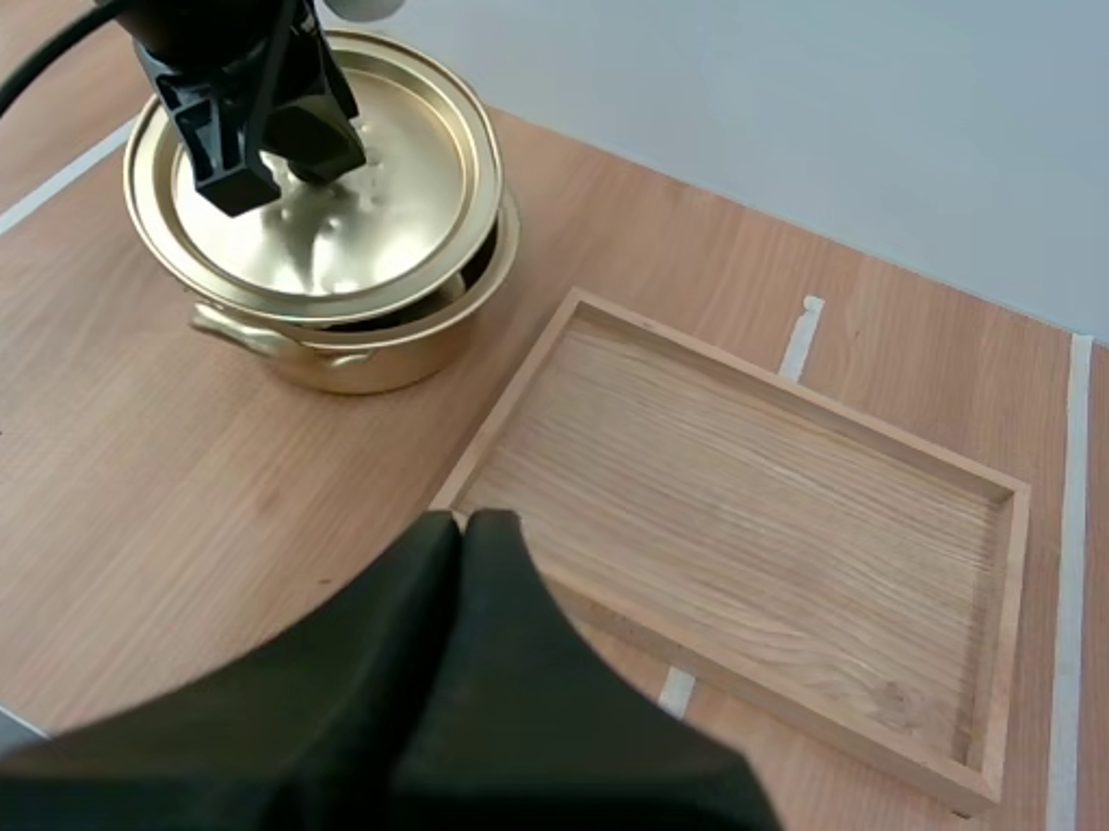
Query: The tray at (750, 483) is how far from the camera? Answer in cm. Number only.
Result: 42.0
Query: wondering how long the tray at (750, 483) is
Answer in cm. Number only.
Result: 25.7
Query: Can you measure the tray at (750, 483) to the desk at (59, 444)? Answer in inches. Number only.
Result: 13.2
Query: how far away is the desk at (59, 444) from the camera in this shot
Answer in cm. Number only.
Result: 39.8
